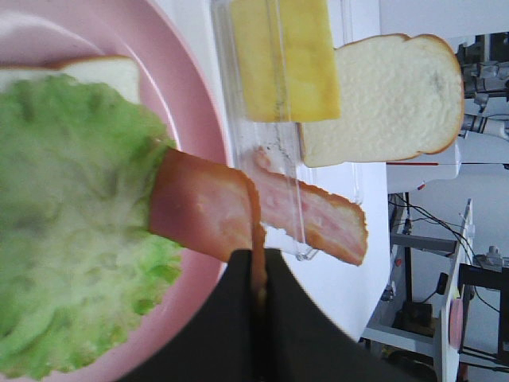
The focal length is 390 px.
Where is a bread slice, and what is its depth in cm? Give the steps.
Position in the image: (402, 83)
Opposite edges: (375, 37), (385, 160)
Size in pixels = sqrt((385 - 375)^2 + (160 - 37)^2) = 123 px
Physical size: about 10.2 cm
Distance from the camera = focal length * physical size / size in pixels = 390 * 10.2 / 123 = 32.3 cm
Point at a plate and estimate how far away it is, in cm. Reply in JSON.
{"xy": [41, 32], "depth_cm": 16.1}
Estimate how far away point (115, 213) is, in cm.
16.8
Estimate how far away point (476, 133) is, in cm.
141.3
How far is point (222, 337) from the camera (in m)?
0.073
